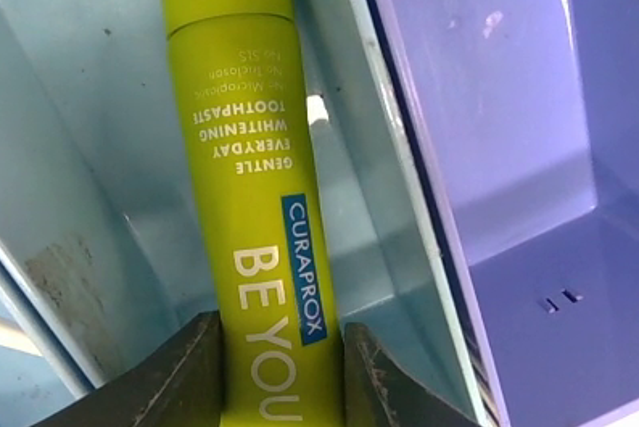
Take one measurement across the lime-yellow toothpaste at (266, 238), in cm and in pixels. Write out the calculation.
True size ≈ 2.6 cm
Edges: (204, 244), (323, 233)
Size in the image = sqrt((323 - 204)^2 + (244 - 233)^2) = 120 px
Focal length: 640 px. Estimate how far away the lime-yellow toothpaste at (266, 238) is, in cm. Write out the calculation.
Depth = focal length * true size / size in the image = 640 * 2.6 / 120 = 13.9 cm
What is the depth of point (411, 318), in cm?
19.3
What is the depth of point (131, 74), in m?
0.16
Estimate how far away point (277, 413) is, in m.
0.14
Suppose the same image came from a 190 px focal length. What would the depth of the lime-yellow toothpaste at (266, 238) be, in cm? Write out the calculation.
Depth = focal length * true size / size in the image = 190 * 2.6 / 120 = 4.1 cm
